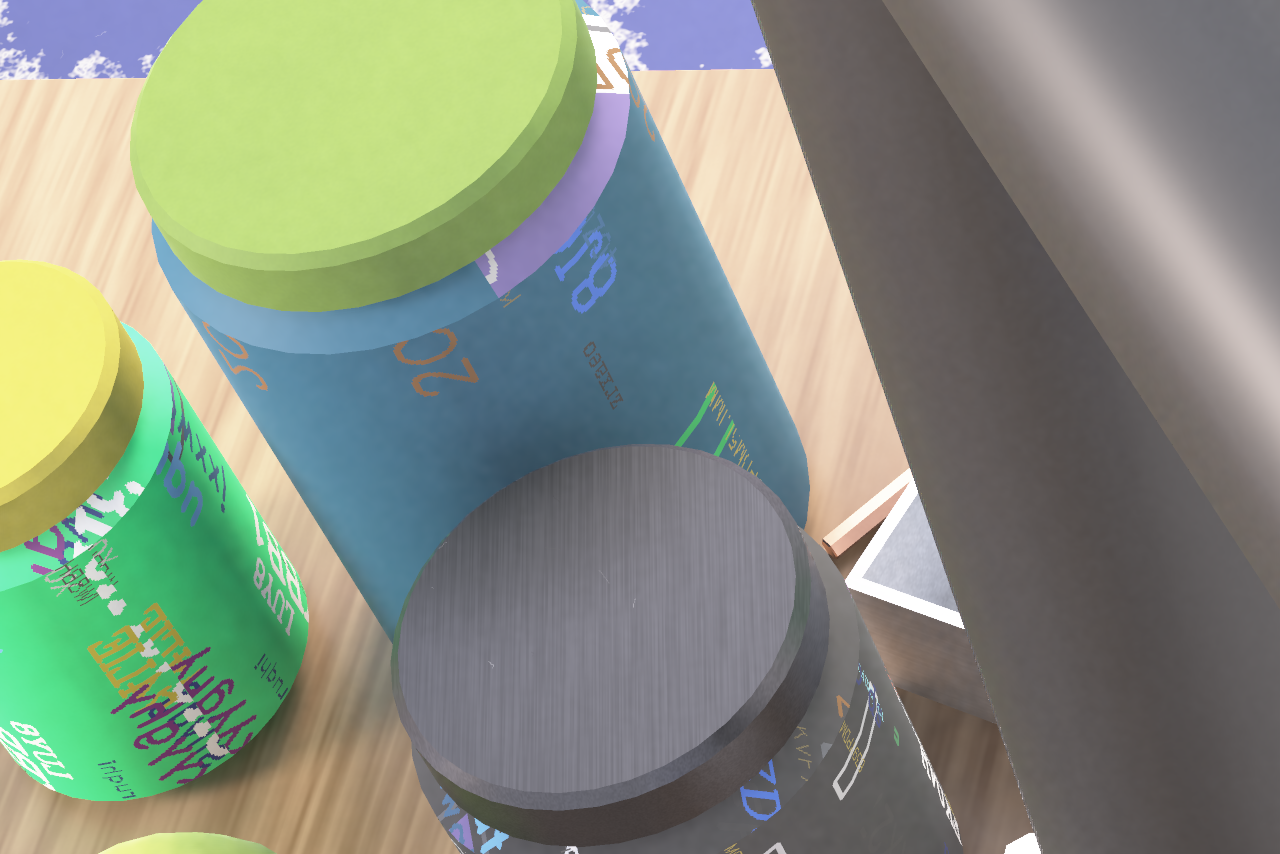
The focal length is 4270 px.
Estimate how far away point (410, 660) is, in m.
0.699
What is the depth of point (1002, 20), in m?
0.378
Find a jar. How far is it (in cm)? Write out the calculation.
Pixel: (654, 675)
Edges: (392, 649), (876, 649)
Apparent size = 876 - 392 = 484 px
True size ≈ 8.0 cm
Distance = focal length × true size / apparent size = 4270 × 8.0 / 484 = 70.6 cm
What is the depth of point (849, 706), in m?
0.691
